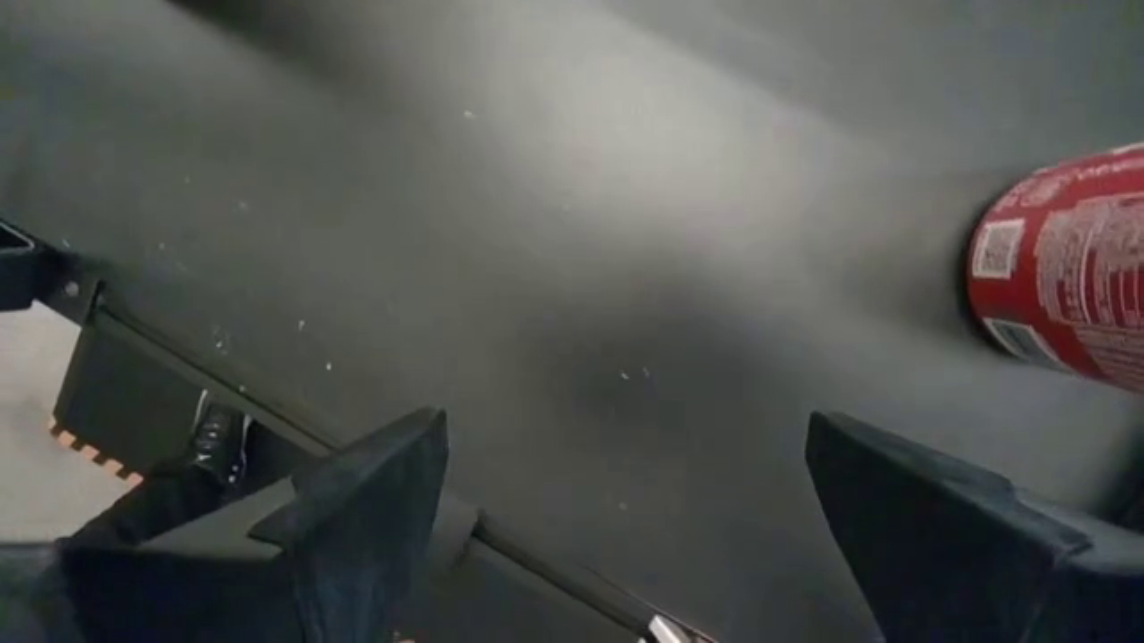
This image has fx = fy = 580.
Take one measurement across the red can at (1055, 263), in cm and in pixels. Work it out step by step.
Physical size ≈ 5.6 cm
Edges: (1055, 167), (1055, 367)
Size in the image = 367 - 167 = 200 px
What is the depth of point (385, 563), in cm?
7.9
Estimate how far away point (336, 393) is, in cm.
22.8
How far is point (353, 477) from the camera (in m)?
0.073
